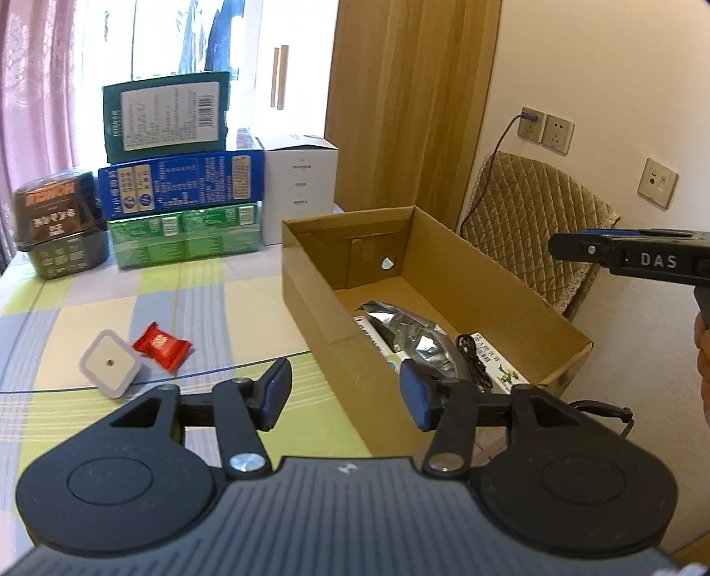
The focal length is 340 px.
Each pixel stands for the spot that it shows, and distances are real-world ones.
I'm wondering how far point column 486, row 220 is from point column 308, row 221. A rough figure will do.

About 62 cm apart.

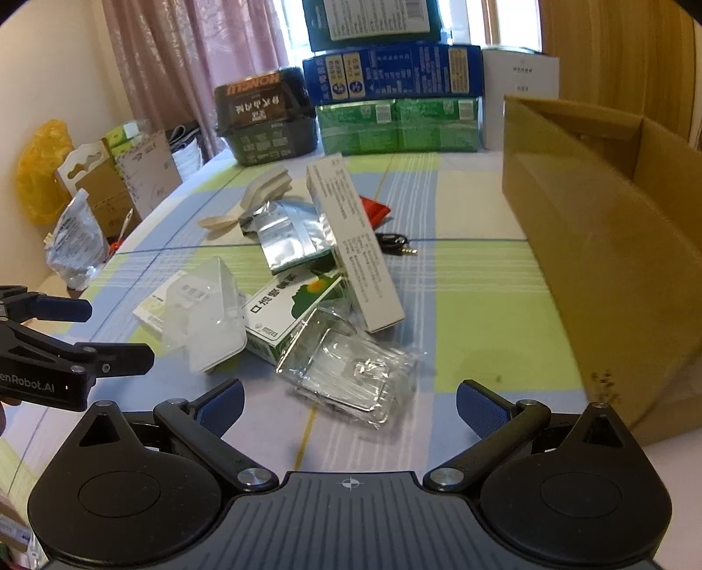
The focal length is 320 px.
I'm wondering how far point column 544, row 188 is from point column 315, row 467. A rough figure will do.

About 27 cm apart.

